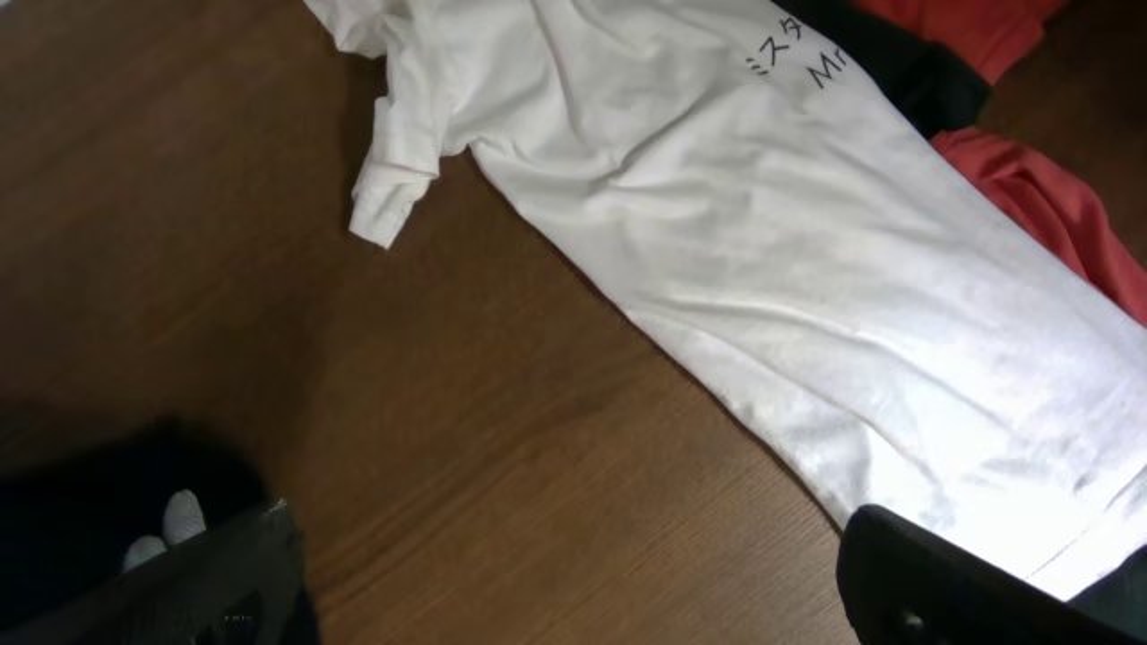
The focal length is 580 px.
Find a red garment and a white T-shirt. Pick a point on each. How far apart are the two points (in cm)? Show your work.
Red garment: at (1052, 205), depth ≈ 30.8 cm
White T-shirt: at (687, 137), depth ≈ 30.8 cm
Difference in the image plane ≈ 20.0 cm
Depth difference = 30.8 − 30.8 = 0.0 cm
Distance = √(difference in the image plane² + depth difference²) = √(20.0² + 0.0²) = 20.0 cm
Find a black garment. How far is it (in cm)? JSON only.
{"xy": [934, 88], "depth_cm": 31.5}
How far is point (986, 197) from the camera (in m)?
0.305
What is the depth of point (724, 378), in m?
0.304
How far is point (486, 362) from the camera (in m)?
0.319
